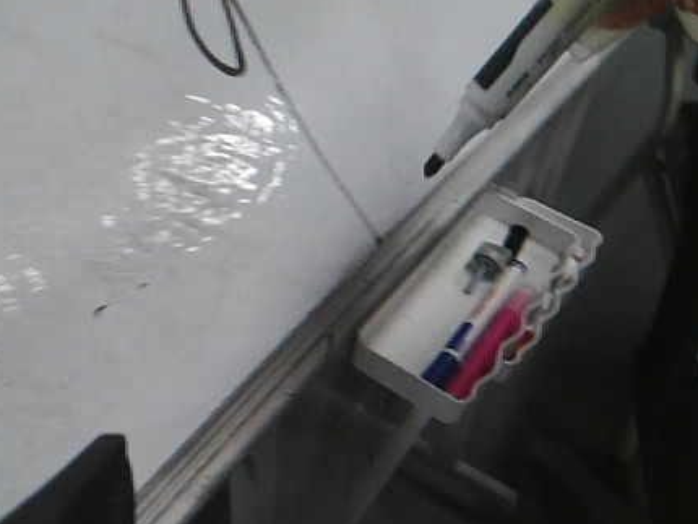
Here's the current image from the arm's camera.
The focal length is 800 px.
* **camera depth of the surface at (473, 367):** 0.515 m
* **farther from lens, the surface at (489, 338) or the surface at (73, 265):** The surface at (489, 338)
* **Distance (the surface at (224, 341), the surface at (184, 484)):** 0.058 m
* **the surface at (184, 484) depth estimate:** 0.273 m
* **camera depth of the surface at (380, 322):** 0.547 m
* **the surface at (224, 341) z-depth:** 0.309 m
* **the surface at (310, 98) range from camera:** 0.354 m
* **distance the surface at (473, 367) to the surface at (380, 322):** 0.071 m
